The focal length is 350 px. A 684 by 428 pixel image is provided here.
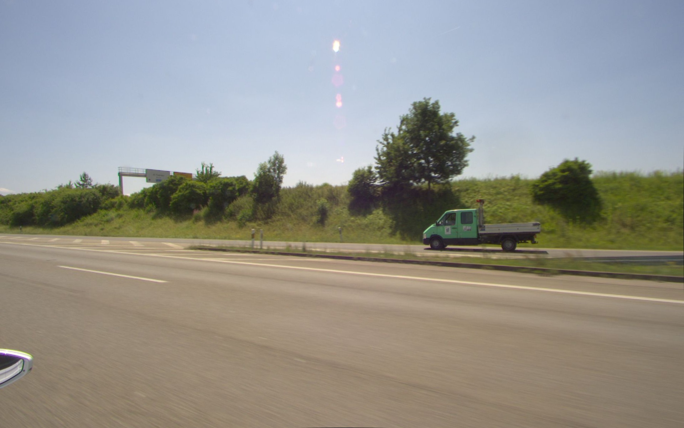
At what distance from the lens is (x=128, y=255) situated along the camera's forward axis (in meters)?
15.1

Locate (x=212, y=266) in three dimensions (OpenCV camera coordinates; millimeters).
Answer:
(-4244, 1447, 11432)

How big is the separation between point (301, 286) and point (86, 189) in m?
60.6

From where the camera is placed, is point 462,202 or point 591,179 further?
point 462,202

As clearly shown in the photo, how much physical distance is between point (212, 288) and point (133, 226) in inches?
1661

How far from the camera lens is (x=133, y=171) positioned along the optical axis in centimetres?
6906

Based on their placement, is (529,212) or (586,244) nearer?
(586,244)

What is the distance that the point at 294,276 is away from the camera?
31.0ft

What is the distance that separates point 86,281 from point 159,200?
45.6 m

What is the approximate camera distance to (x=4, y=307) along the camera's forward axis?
6.03 m

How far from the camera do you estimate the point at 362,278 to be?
931 cm

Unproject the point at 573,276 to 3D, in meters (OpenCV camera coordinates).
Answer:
(6.46, 1.52, 9.77)

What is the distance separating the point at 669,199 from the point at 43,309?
100ft

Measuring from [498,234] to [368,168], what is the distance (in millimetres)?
17027

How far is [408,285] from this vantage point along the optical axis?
8290 mm

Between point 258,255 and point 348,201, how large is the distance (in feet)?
61.8

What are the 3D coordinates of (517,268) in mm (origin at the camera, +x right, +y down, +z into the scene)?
(5319, 1402, 10642)

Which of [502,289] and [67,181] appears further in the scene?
[67,181]

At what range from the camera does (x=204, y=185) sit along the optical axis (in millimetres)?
43653

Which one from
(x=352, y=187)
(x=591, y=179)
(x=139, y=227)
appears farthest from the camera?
(x=139, y=227)

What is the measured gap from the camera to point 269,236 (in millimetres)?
30572

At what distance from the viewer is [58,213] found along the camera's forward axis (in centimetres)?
5253

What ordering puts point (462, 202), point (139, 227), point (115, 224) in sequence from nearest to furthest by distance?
point (462, 202)
point (139, 227)
point (115, 224)
